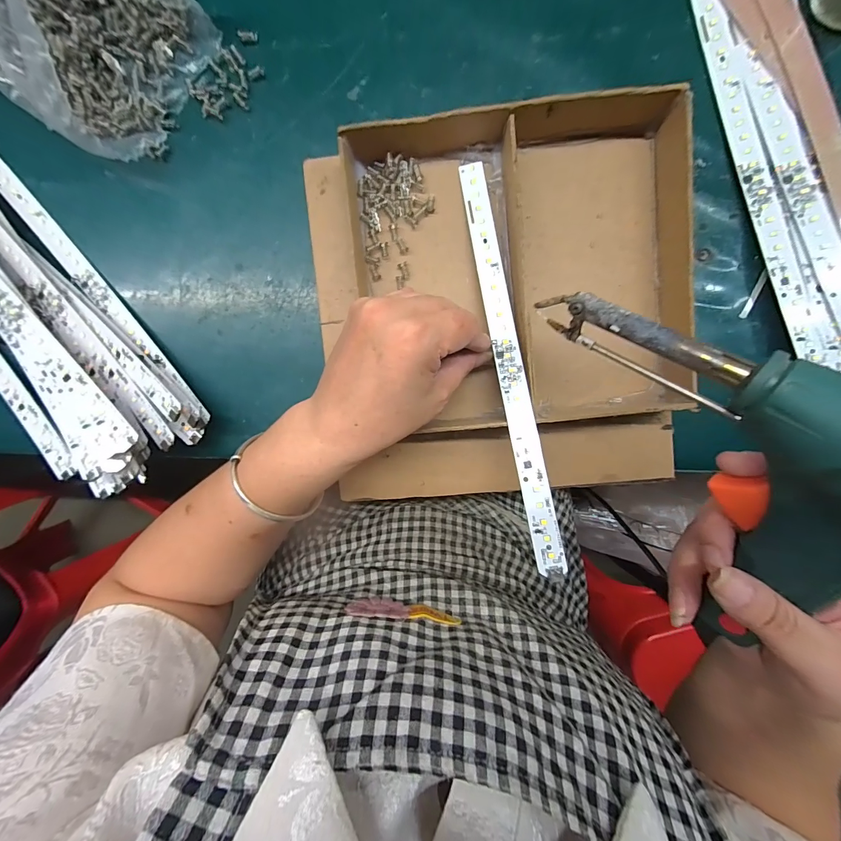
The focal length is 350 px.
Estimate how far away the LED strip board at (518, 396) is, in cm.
24.0
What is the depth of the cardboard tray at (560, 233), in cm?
24.8
